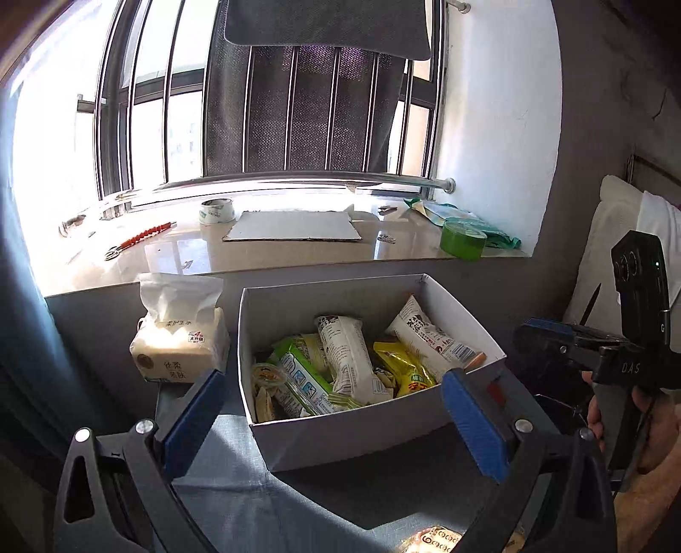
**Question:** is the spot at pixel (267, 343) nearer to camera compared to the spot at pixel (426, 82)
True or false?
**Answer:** True

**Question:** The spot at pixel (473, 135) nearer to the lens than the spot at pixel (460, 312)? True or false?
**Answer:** False

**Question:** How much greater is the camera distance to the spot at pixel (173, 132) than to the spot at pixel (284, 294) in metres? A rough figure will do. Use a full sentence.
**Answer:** The depth gap between the spot at pixel (284, 294) and the farther spot at pixel (173, 132) is 0.19 m.

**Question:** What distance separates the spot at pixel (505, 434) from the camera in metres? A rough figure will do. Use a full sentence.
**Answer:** Measured from the camera, the spot at pixel (505, 434) is 0.06 m away.

